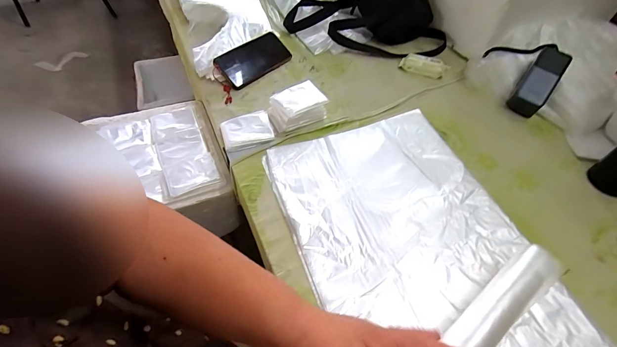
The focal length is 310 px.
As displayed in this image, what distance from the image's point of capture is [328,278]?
15.70 inches

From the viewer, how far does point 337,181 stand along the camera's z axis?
492 millimetres

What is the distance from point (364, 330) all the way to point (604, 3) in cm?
89.8

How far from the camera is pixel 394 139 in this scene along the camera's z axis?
21.63 inches

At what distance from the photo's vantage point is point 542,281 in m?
0.352

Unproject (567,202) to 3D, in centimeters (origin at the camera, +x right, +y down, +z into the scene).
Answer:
(40.6, 4.5, 48.5)

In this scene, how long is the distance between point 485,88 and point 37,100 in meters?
2.136

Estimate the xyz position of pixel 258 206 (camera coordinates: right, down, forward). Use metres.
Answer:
(-0.075, 0.050, 0.469)

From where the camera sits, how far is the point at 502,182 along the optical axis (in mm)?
509

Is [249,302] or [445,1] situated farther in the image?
[445,1]

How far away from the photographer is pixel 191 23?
77.3 centimetres

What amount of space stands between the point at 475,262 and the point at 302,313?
27.0 centimetres

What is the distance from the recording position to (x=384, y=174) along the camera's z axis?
50.1 cm

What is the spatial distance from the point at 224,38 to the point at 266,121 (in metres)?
0.259

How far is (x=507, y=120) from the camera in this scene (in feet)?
1.961

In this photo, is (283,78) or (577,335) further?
(283,78)

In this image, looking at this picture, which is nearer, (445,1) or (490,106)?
(490,106)

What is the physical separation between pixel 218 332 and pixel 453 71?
25.90 inches

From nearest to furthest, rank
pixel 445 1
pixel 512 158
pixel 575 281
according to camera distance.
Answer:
pixel 575 281, pixel 512 158, pixel 445 1

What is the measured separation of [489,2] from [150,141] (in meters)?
0.715

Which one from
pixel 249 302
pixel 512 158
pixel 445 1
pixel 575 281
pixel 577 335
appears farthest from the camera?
pixel 445 1

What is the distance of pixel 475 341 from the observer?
0.316 m

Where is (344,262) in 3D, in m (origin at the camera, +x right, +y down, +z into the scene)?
(0.048, 0.118, 0.414)
